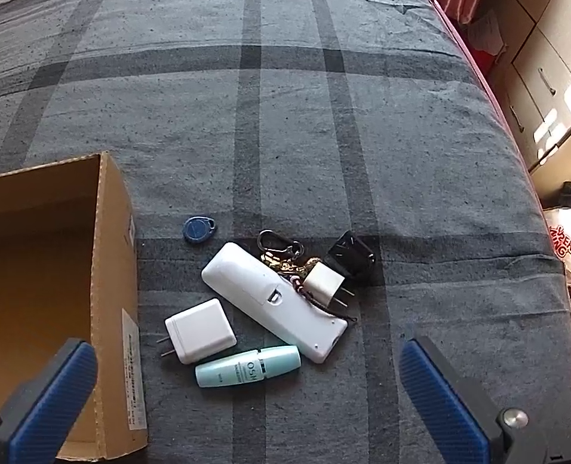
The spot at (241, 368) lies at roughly 28.3 cm from the camera.
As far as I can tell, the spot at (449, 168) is 41.1 cm from the camera.
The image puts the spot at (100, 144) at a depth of 38.5 cm.
